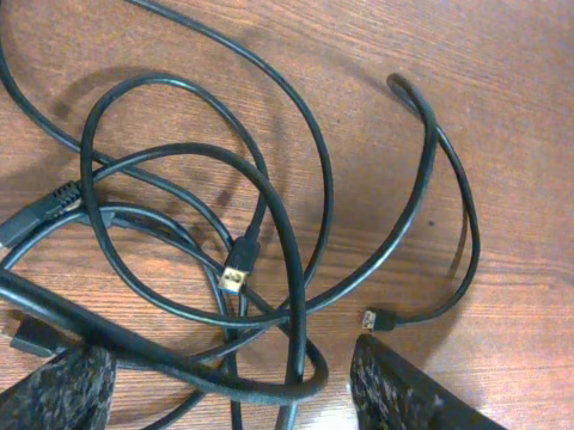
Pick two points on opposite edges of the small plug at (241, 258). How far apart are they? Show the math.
Actual span: about 3.4 cm
Endpoints: (226, 291), (251, 240)
Span in pixels = sqrt((251 - 226)^2 + (291 - 240)^2) = 57 px
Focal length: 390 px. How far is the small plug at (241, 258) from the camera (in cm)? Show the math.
Distance = focal length * actual span / span in pixels = 390 * 3.4 / 57 = 23.3 cm
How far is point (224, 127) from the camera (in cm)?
25.0
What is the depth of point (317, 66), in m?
0.284
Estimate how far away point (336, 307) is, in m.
0.270
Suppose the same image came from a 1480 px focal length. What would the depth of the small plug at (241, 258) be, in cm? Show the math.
Distance = focal length * actual span / span in pixels = 1480 * 3.4 / 57 = 88.3 cm
